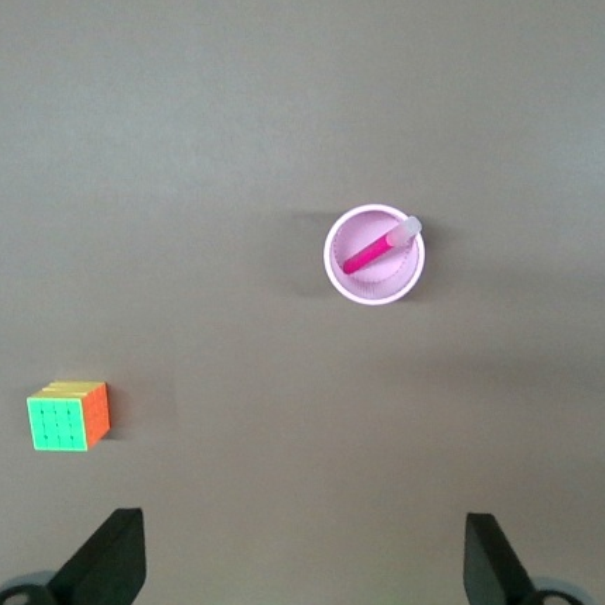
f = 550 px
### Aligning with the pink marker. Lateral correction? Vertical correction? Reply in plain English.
Aiming the tool tip at the pink marker without moving forward requires 6.1cm right and 12.3cm up.

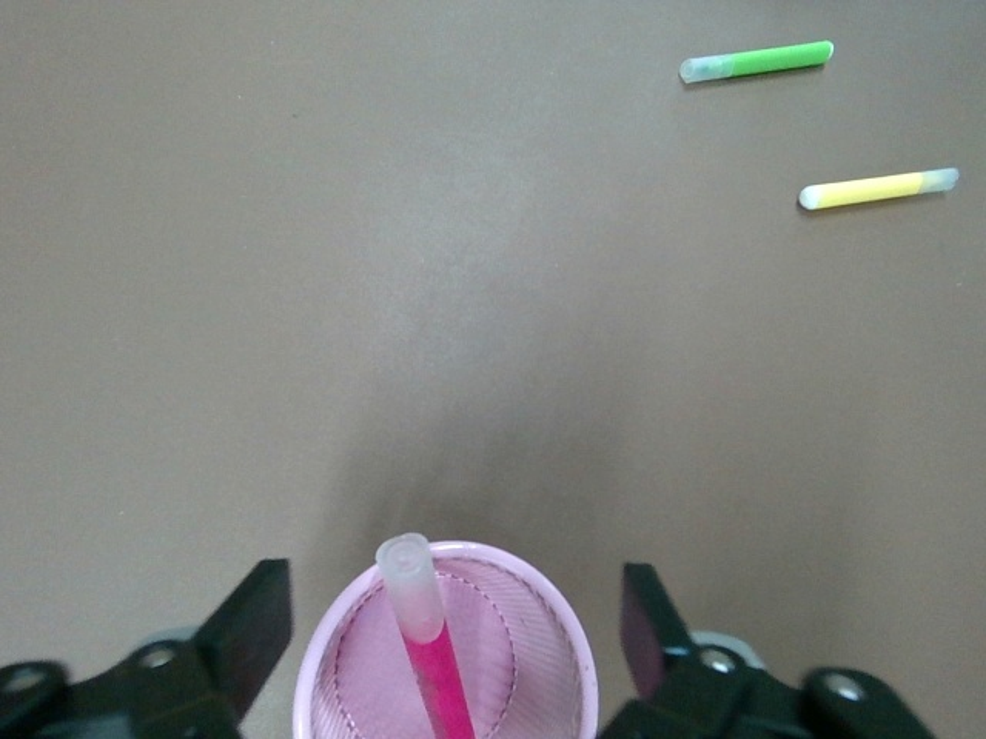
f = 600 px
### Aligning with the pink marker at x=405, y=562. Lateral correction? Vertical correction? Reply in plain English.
Aiming the tool tip at the pink marker without moving forward requires 1.6cm left and 0.7cm up.

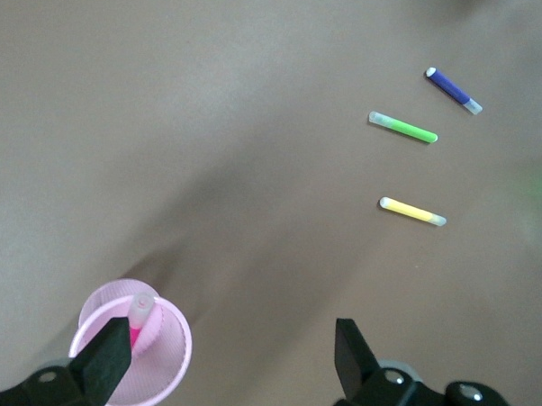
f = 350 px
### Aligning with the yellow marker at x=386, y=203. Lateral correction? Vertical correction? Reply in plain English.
Aiming the tool tip at the yellow marker at x=386, y=203 without moving forward requires 19.7cm right and 3.7cm up.

